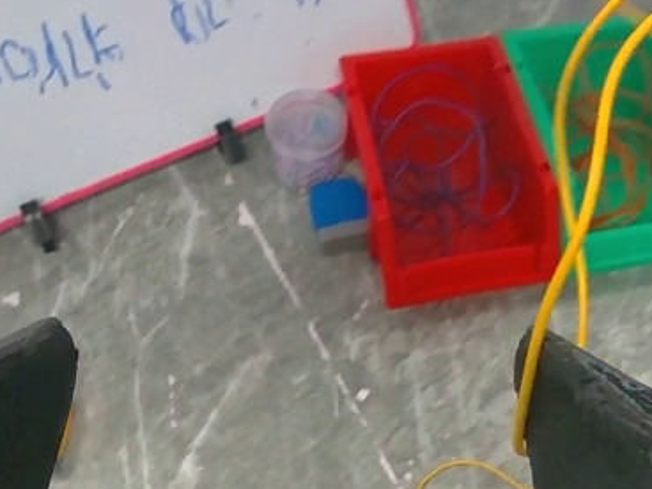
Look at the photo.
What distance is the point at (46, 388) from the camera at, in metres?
Looks like 0.135m.
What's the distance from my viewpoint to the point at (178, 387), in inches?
Approximately 20.1in.
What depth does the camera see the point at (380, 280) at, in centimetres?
Approximately 54.8cm.
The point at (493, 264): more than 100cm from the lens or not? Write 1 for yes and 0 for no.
0
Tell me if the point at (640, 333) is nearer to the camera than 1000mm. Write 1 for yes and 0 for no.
1
